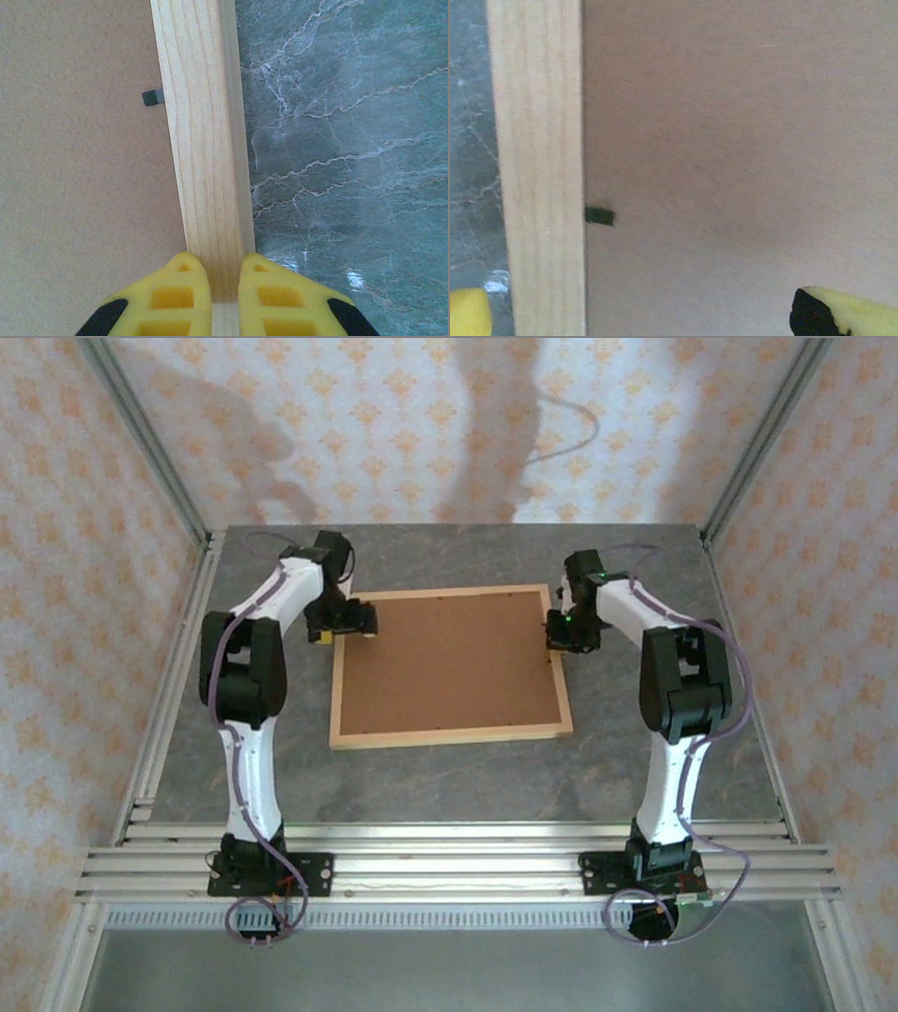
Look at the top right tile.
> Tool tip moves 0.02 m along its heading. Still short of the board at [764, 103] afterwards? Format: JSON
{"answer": true}
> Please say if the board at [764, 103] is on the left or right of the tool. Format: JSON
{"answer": "right"}
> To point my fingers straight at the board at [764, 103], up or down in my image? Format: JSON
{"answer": "up"}
